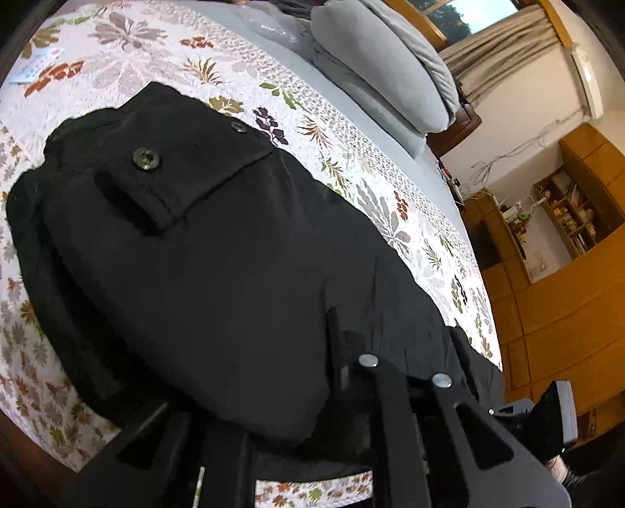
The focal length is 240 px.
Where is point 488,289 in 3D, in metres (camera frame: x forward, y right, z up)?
(1.634, 1.478, -0.271)

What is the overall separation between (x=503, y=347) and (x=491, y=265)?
2.542 ft

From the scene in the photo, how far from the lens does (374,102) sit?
767mm

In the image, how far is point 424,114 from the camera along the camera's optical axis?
76.0cm

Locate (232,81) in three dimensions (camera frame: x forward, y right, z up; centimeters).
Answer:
(30.0, -13.4, 29.0)

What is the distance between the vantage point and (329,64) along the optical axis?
0.695 meters

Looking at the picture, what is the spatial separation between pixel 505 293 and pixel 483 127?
1.500 metres

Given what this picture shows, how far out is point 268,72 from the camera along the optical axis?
0.417 metres

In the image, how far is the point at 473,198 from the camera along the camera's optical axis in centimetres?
210.2

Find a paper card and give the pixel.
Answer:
[35,66]

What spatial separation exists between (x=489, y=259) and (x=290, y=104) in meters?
2.194

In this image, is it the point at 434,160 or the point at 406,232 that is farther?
the point at 434,160

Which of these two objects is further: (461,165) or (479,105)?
(461,165)

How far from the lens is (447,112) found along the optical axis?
0.798 metres

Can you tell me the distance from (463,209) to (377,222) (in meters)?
2.028

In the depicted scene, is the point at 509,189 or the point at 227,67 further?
the point at 509,189

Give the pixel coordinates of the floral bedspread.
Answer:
(129, 51)

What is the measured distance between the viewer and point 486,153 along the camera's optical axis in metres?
1.752

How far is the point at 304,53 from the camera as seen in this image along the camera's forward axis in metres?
0.676
